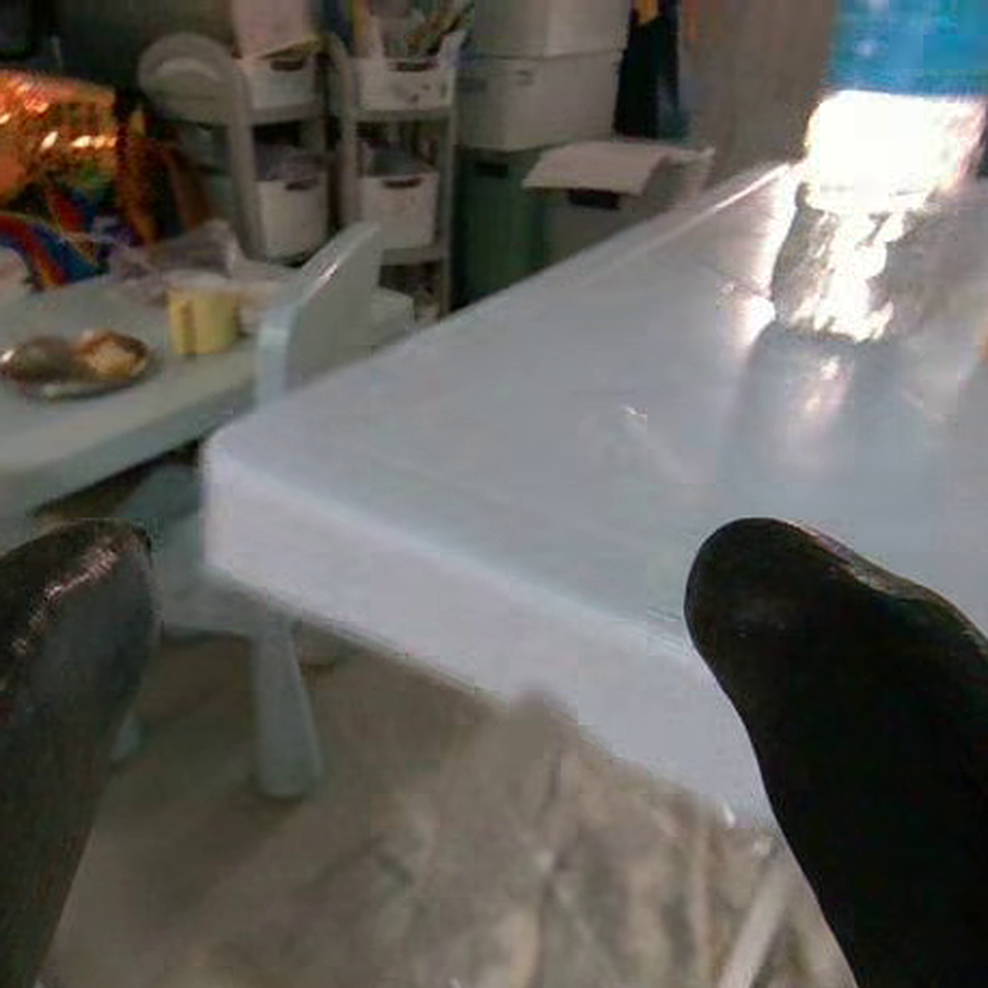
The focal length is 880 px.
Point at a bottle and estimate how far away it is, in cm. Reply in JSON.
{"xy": [896, 128], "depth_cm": 33.6}
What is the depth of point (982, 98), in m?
0.323
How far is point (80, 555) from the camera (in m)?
0.085
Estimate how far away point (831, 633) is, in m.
0.080
